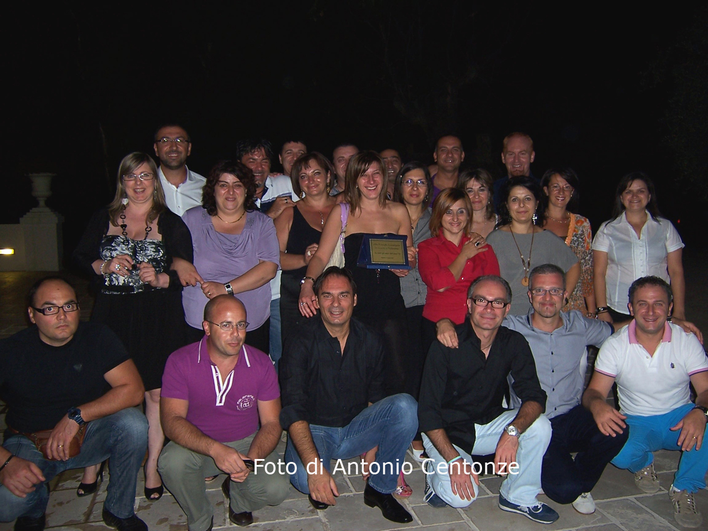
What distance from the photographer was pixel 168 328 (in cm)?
385

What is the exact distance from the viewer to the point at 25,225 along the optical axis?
1267cm

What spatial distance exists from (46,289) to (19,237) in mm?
11090

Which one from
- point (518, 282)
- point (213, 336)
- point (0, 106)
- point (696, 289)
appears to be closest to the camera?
point (213, 336)

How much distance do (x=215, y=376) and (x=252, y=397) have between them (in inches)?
10.2

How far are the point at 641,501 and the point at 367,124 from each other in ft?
55.0

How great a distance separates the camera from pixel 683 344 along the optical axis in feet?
12.4

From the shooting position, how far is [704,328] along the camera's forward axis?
793 centimetres

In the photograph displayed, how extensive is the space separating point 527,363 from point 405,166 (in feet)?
6.04

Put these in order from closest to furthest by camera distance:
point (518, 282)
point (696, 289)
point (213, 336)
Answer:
point (213, 336) → point (518, 282) → point (696, 289)

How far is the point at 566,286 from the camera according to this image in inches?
177

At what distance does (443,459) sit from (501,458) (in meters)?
0.34

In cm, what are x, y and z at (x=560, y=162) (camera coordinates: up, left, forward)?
(364, -732, 1998)

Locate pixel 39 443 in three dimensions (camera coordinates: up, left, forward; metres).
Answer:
(-1.02, 1.79, 3.22)

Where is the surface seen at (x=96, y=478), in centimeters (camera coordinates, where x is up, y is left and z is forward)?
(-142, 171, 376)

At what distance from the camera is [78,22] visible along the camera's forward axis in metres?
12.6

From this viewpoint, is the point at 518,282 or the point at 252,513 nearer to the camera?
the point at 252,513

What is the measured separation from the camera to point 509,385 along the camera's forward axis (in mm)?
3904

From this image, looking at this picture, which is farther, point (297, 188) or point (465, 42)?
point (465, 42)

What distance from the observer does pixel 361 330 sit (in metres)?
3.71

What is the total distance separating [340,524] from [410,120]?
14.7 metres

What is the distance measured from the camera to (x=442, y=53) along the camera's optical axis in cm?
1614
